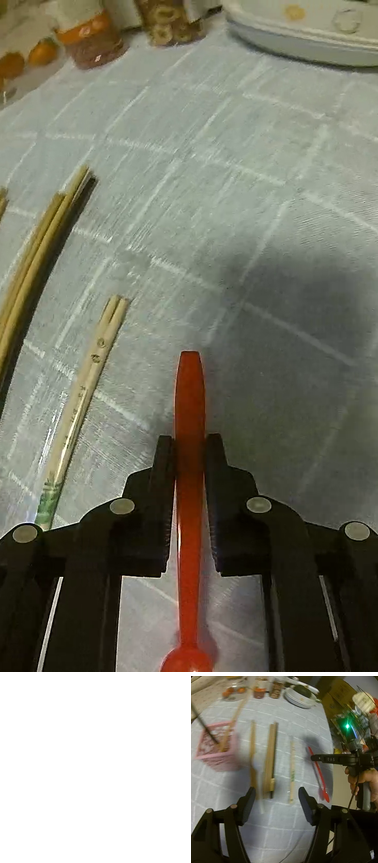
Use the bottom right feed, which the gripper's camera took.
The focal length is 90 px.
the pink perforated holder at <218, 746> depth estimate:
14.8 cm.
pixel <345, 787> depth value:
69.5 cm.
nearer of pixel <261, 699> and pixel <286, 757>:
Pixel <286, 757>.
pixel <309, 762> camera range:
28.5 cm.
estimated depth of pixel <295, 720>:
32.5 cm.
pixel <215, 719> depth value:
20.8 cm.
